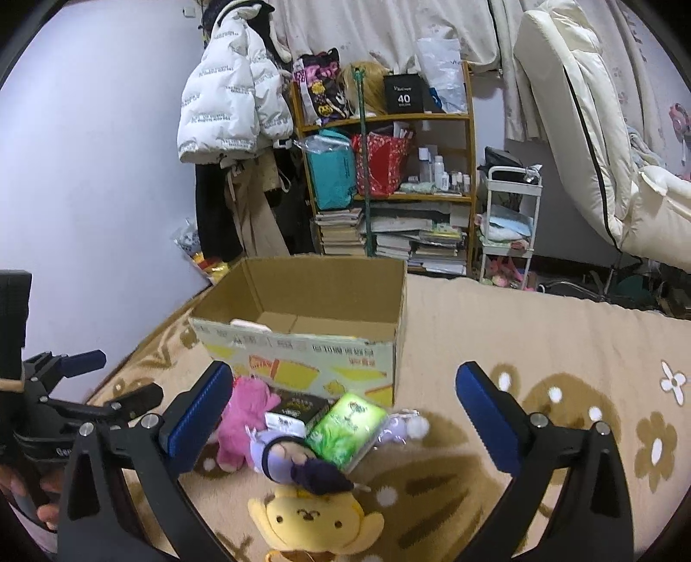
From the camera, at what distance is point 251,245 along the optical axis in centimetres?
118.9

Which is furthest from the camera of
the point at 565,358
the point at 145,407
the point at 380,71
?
the point at 380,71

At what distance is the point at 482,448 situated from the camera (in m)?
0.215

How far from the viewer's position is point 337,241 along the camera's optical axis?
1.181 meters

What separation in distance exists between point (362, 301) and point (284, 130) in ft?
2.777

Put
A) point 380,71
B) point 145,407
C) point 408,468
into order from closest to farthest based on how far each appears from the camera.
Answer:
point 145,407
point 408,468
point 380,71

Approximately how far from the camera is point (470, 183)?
0.907m

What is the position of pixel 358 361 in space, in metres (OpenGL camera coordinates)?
(0.012, -0.069, -0.242)

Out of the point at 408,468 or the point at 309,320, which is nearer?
the point at 408,468

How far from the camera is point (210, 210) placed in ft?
3.251

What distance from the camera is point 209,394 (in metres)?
0.082

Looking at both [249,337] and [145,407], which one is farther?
[249,337]

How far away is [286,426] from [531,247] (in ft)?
3.038

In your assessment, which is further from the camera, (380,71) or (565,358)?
(380,71)

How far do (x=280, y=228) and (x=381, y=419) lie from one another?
115.4 centimetres

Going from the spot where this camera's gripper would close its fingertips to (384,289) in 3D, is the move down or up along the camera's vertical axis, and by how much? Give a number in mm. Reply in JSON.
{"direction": "up", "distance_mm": 33}

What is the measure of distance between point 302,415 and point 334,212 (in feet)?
3.178

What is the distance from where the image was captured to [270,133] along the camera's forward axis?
2.878 feet

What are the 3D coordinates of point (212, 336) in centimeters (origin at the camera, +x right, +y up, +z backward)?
(-15.6, -5.8, -28.3)

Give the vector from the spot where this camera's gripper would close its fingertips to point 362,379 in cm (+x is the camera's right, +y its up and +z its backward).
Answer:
(1.7, -5.6, -12.9)

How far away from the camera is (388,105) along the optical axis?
2.728 ft

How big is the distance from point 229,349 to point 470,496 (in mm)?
307

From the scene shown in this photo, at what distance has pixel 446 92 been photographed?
723mm

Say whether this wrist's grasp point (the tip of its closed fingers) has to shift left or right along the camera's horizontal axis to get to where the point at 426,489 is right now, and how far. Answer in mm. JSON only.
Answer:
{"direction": "right", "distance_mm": 78}

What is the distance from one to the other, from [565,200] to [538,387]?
1184mm

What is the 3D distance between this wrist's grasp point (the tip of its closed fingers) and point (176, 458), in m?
0.091

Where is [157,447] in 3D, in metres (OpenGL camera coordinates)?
(-0.054, -0.046, -0.052)
